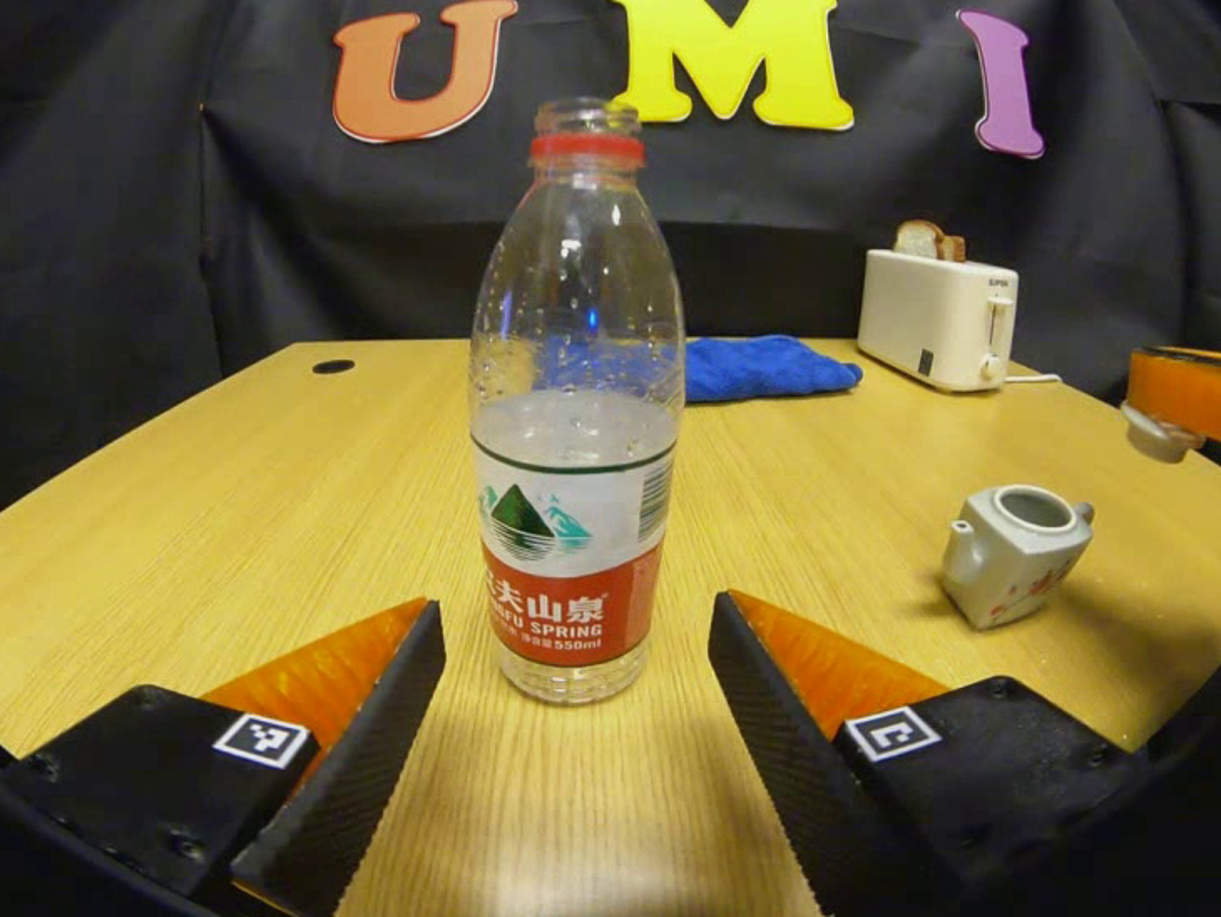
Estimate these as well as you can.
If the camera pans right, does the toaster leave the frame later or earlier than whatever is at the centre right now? later
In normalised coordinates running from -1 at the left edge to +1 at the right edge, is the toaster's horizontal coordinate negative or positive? positive
